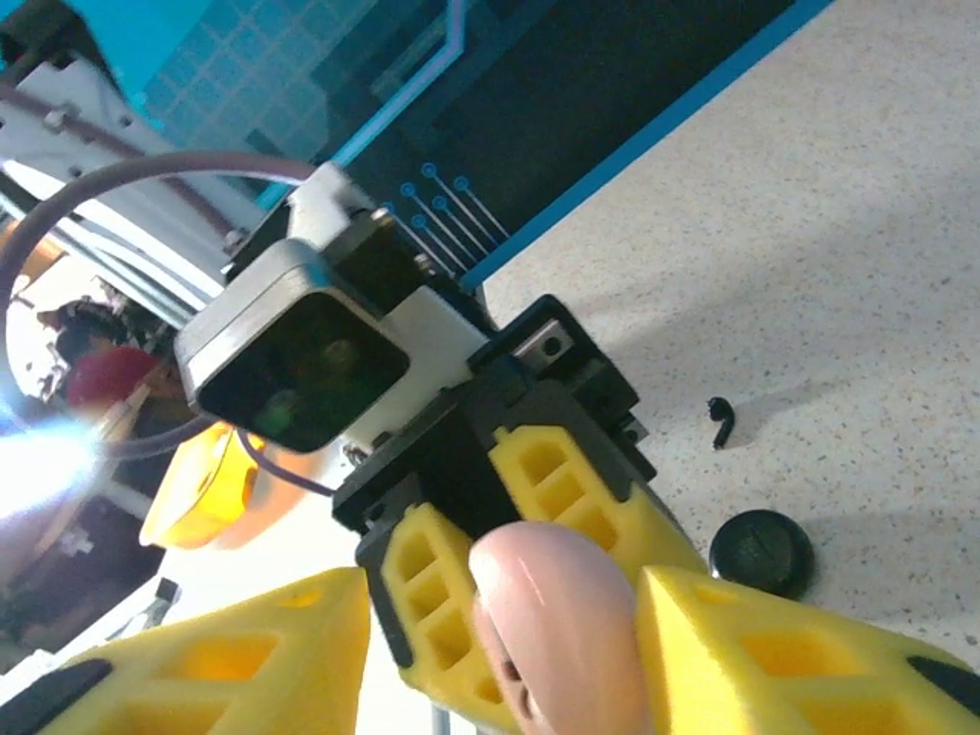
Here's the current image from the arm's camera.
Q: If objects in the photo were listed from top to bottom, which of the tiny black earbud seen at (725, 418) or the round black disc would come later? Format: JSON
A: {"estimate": "the round black disc"}
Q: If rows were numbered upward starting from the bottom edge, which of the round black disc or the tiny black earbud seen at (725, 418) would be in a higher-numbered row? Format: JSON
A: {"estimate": "the tiny black earbud"}
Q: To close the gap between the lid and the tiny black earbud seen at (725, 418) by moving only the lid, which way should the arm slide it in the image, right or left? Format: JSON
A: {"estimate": "right"}
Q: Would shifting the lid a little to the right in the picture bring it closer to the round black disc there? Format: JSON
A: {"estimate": "yes"}
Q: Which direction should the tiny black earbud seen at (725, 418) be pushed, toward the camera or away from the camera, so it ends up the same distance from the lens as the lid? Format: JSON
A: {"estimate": "toward the camera"}
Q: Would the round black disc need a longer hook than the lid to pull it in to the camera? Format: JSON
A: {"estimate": "yes"}
